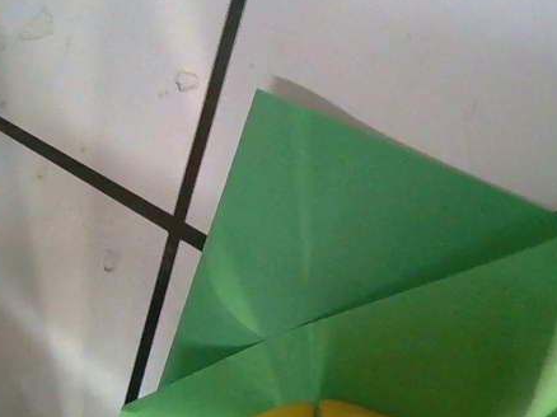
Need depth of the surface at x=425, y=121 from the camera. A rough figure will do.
Close to 0.08 m.
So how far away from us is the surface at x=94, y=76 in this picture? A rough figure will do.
Around 0.13 m.
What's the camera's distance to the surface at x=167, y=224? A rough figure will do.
0.11 m from the camera.
